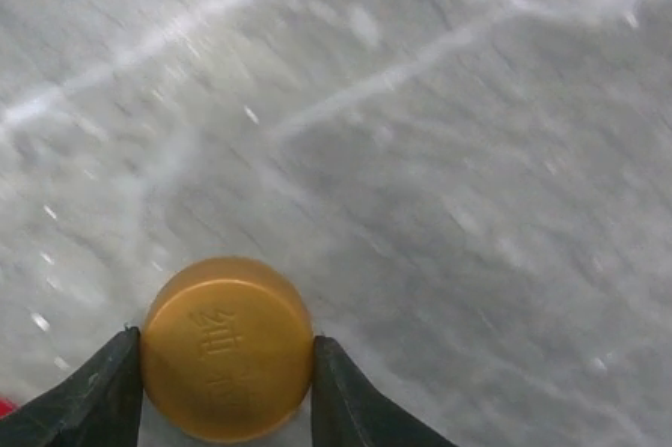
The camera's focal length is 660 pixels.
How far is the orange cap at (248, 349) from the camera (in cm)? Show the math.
True size ≈ 3.6 cm
Edges: (142, 349), (312, 349)
Size in the image = 312 - 142 = 170 px
Distance from the camera = focal length × true size / size in the image = 660 × 3.6 / 170 = 14.0 cm
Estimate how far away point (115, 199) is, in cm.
14.8
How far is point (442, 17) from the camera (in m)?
0.140
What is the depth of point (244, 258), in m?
0.150
